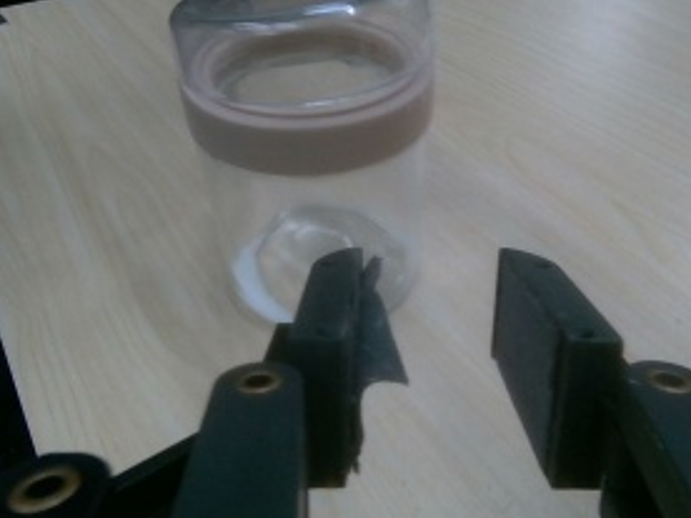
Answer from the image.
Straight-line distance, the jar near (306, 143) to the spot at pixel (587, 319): 8.8 centimeters.
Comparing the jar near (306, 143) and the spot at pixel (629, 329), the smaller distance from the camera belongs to the jar near (306, 143).
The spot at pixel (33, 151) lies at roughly 30.5 centimeters from the camera.
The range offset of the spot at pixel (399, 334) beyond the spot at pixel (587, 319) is 12.6 centimeters.
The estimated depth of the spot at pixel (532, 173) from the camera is 27.8 centimeters.
